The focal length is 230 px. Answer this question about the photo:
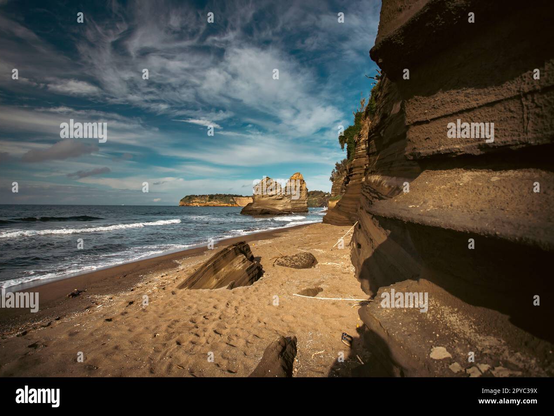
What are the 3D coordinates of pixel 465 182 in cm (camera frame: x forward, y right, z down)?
(232, 193, -26)

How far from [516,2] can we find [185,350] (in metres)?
5.27

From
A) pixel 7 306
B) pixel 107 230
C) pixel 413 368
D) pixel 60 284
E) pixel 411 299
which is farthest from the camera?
pixel 107 230

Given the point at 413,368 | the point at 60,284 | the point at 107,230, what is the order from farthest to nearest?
the point at 107,230, the point at 60,284, the point at 413,368

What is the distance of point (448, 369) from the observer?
1.83 meters

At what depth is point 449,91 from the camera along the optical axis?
248 cm

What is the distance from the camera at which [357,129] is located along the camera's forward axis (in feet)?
53.4

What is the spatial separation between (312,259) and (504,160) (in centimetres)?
554

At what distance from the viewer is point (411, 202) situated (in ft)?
8.47

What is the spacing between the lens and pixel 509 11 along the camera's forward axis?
1.98 metres

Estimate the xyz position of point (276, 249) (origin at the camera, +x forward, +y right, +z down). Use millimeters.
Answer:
(10031, -35, 1861)

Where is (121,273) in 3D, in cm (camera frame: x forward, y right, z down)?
(776, -533, 226)

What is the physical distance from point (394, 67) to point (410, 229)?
7.07 ft

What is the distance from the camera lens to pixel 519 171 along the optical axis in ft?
6.45

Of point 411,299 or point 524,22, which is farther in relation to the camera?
point 411,299

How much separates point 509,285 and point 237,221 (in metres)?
31.9

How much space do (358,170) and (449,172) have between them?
10937mm

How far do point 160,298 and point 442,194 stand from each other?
5.84m

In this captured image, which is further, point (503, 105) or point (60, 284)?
point (60, 284)

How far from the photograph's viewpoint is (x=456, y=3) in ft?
6.95

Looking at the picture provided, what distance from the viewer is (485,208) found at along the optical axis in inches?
74.5

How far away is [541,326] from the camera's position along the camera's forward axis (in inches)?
66.3
